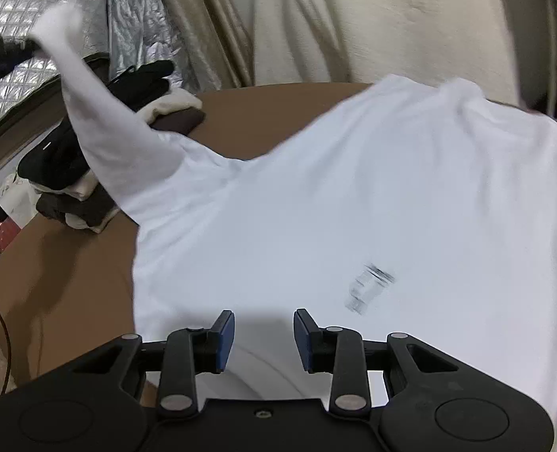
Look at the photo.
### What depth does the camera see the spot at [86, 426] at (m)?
0.04 metres.

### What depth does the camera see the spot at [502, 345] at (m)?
0.16 metres.

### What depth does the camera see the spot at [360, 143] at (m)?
0.37 metres.

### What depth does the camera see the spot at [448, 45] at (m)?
0.53 metres.

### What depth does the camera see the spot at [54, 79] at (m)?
0.66 metres.

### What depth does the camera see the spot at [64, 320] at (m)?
0.31 metres.

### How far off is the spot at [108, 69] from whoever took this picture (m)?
0.95 metres.

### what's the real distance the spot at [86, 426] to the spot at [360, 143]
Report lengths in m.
0.40 metres.

